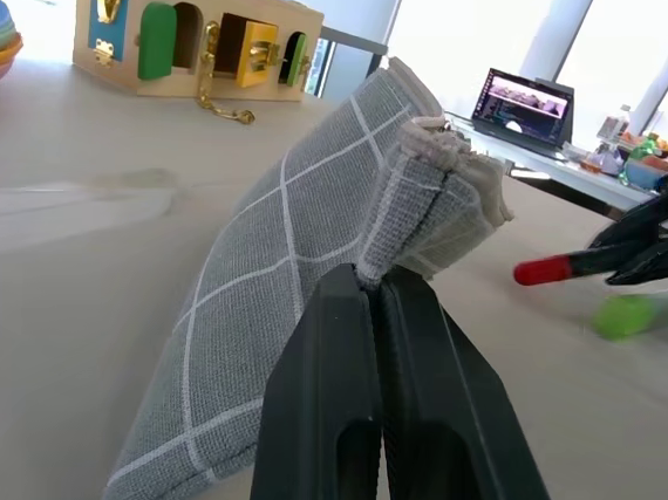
Can you tell how far the grey plaid pouch located at (299, 255) is from the camera?
0.13 metres

In terms of depth, which comes first from the camera: the surface at (202, 190) or the surface at (230, 69)?
The surface at (202, 190)

the depth at the surface at (135, 32)?
0.42 metres

Estimate depth: the surface at (513, 275).
0.31 metres

I want to know how far the surface at (612, 354) is from the camera.
0.26 metres

